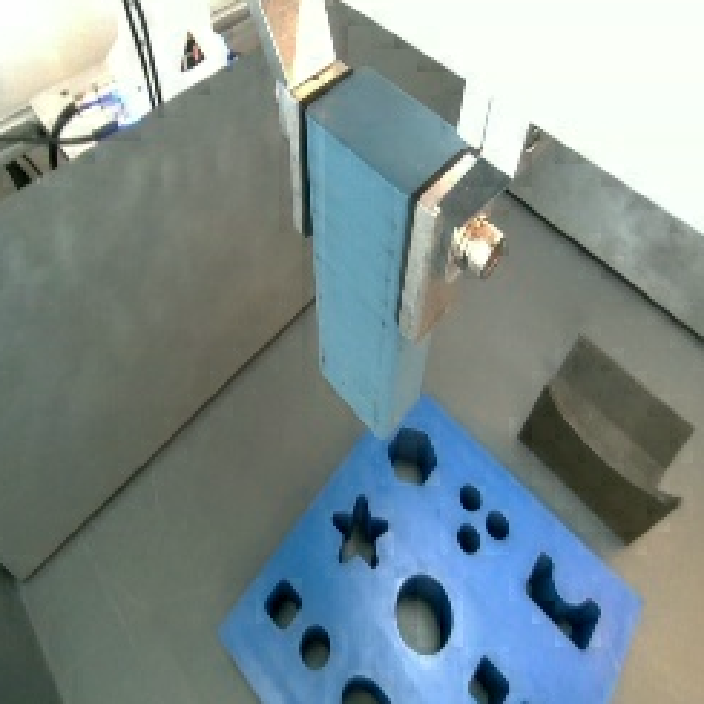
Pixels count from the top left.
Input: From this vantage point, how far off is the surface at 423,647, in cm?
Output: 36.1 cm.
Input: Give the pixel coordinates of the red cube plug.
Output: Can't see any red cube plug.
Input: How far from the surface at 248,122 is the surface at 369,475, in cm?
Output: 29.3 cm.
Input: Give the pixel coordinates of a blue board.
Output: 441,570
